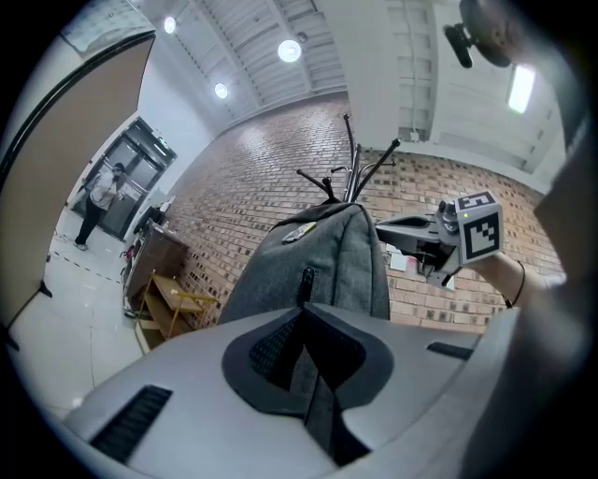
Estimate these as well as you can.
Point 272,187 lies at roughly 1.3 m from the camera.
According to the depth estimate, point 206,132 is 3.2 m from the camera.
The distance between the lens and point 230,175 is 1.8 m.
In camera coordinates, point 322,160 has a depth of 1.2 m.
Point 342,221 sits 0.2 m from the camera.
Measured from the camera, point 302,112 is 2.2 m away.
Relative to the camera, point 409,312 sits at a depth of 0.5 m.
